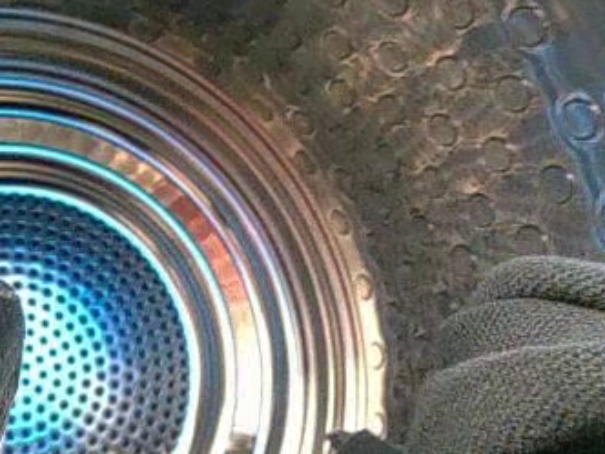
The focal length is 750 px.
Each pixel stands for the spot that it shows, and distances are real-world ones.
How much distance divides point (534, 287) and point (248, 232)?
1.869ft

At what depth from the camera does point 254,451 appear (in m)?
0.652

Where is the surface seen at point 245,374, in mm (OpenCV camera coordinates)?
(-53, 133, 664)

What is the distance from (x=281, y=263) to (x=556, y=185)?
0.291 m

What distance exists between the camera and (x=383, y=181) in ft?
1.914

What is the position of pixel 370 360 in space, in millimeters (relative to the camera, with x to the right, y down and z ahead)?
(57, 114, 647)

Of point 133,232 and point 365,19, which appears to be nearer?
point 365,19

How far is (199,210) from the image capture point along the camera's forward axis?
65.5 cm

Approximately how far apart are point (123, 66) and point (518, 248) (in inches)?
13.55

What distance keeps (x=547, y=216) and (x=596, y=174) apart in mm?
47

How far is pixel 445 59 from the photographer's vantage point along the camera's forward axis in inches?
17.70

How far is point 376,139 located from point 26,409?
367 millimetres

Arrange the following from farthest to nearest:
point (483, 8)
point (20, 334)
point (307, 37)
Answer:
point (307, 37) → point (483, 8) → point (20, 334)

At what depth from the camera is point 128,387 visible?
2.101 ft

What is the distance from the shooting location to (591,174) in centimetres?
39.0

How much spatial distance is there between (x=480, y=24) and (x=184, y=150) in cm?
30.3

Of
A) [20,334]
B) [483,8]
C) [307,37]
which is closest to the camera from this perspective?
[20,334]

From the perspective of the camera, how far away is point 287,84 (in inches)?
23.48

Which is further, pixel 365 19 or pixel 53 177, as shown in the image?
pixel 53 177

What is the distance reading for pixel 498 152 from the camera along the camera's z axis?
45.0cm

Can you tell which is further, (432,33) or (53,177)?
(53,177)

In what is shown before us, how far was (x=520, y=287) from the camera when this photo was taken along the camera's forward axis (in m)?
0.091

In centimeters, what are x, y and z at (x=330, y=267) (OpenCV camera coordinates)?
(2.3, 3.4, 64.5)
